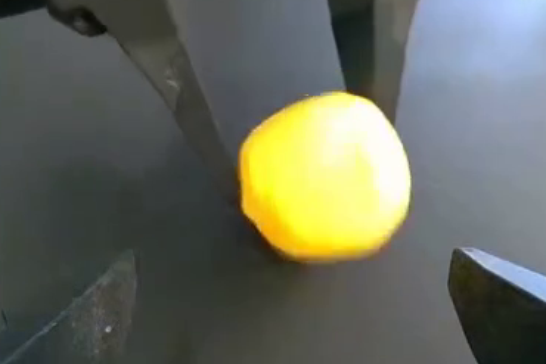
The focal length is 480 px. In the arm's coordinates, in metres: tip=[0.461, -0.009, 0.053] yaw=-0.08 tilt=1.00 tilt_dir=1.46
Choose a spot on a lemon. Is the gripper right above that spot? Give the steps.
Lemon: at (323, 176)
Where the gripper would land: (280, 360)
Error right in the image ≈ 0.007 m
Error up in the image ≈ 0.033 m
Image right, in the arm's axes = (cos(yaw), sin(yaw)) = (cos(-0.08), sin(-0.08)) = (0.997, -0.080)
Image up, in the arm's axes = (-sin(yaw), cos(yaw)) = (0.080, 0.997)
Move = error right × image right + error up × image up = 0.007 × (0.997, -0.080) + 0.033 × (0.080, 0.997) = (0.010, 0.032) m
Target = tip + move = (0.461, -0.009) + (0.010, 0.032) = (0.471, 0.023) m
Distance to move = √(0.010² + 0.032²) = 0.034 m
Lined up (within 0.02 m)? 0.034 ≥ 0.02, so no
